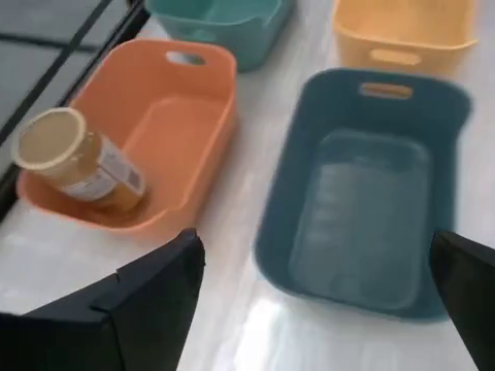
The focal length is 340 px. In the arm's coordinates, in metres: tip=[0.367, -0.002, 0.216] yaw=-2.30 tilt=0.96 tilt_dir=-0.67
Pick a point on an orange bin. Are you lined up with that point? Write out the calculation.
Orange bin: pixel (192, 119)
Where the gripper would land if lowered vertically: (319, 350)
Gap right in the picture ≈ -0.135 m
Gap up in the picture ≈ 0.246 m
Picture right, in the arm's axes = (cos(yaw), sin(yaw)) = (cos(-2.30), sin(-2.30)) = (-0.666, -0.746)
Picture up, in the arm's axes = (-sin(yaw), cos(yaw)) = (0.746, -0.666)
Move = gap right × picture right + gap up × picture up = -0.135 × (-0.666, -0.746) + 0.246 × (0.746, -0.666) = (0.273, -0.063) m
Goal = tip + move = (0.367, -0.002) + (0.273, -0.063) = (0.640, -0.065) m
Distance to move = √(0.273² + (-0.063)²) = 0.280 m
Lined up (within 0.02 m)? 0.280 ≥ 0.02, so no
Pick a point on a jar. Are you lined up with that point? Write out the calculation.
Jar: pixel (74, 159)
Where the gripper would land if lowered vertically: (319, 350)
Gap right in the picture ≈ -0.176 m
Gap up in the picture ≈ 0.113 m
Picture right, in the arm's axes = (cos(yaw), sin(yaw)) = (cos(-2.30), sin(-2.30)) = (-0.666, -0.746)
Picture up, in the arm's axes = (-sin(yaw), cos(yaw)) = (0.746, -0.666)
Move = gap right × picture right + gap up × picture up = -0.176 × (-0.666, -0.746) + 0.113 × (0.746, -0.666) = (0.202, 0.056) m
Goal = tip + move = (0.367, -0.002) + (0.202, 0.056) = (0.569, 0.054) m
Distance to move = √(0.202² + 0.056²) = 0.210 m
Lined up (within 0.02 m)? 0.210 ≥ 0.02, so no
